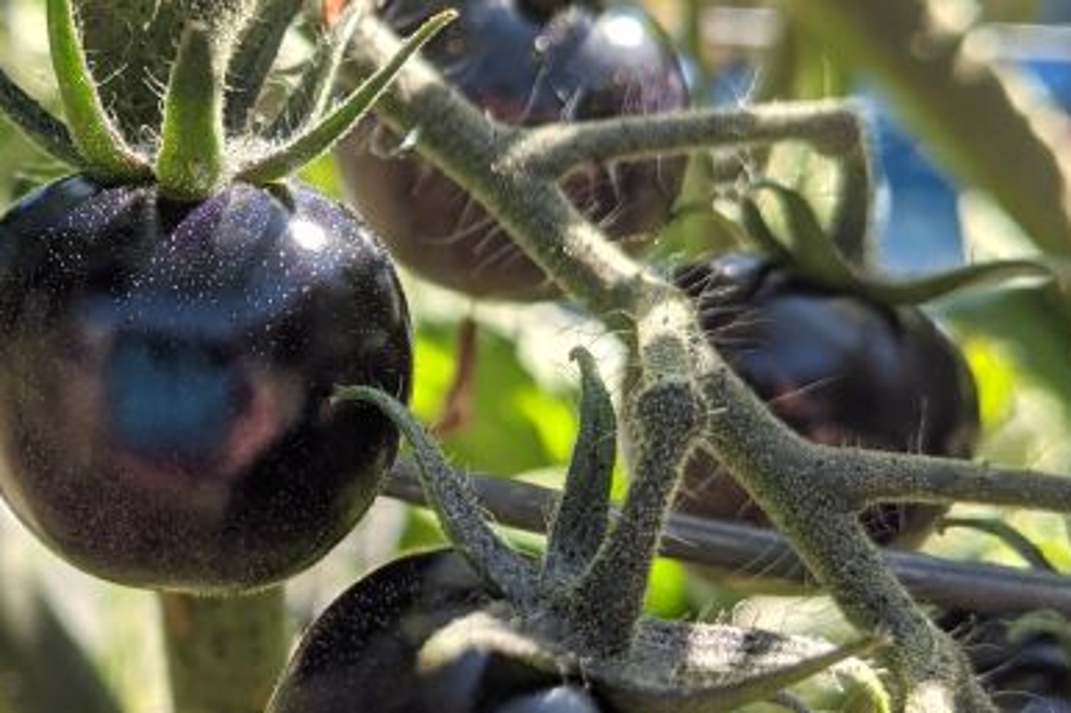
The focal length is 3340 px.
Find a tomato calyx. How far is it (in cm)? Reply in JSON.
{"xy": [597, 581], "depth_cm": 22.6}
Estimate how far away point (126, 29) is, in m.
0.253
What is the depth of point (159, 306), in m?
0.236
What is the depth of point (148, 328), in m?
0.236
